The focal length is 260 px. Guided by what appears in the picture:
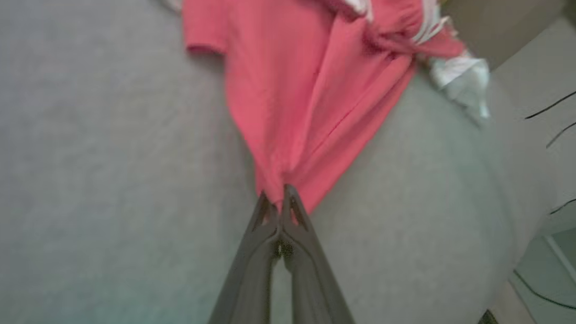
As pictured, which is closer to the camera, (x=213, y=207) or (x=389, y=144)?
(x=213, y=207)

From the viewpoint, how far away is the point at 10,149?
92 mm

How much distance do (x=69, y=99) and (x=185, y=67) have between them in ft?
0.206

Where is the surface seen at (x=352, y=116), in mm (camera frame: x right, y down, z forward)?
(40, -28, 164)

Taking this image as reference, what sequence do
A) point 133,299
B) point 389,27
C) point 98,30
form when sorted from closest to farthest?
1. point 133,299
2. point 98,30
3. point 389,27

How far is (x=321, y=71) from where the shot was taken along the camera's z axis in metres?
0.156

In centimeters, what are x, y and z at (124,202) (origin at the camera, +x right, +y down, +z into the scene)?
(-6.8, 1.7, 10.2)

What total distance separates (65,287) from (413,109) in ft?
0.902

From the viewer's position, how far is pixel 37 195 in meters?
0.089

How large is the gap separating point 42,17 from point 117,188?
11.0cm

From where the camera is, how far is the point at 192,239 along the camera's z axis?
10.8cm

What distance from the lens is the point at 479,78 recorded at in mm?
282

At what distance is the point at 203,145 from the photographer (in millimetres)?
132

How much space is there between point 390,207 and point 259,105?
4.79 inches

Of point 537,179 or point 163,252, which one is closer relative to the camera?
point 163,252

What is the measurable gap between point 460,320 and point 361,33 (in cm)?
21.8

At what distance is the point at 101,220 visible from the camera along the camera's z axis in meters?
0.095

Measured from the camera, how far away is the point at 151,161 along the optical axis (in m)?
0.115

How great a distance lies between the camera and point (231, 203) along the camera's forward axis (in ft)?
0.407

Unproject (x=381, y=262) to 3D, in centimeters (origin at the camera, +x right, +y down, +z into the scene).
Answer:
(5.7, 6.1, 15.5)

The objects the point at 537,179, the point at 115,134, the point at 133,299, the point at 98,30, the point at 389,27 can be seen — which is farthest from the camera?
the point at 537,179

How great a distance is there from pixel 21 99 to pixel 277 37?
0.413 ft

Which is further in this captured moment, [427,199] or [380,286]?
[427,199]
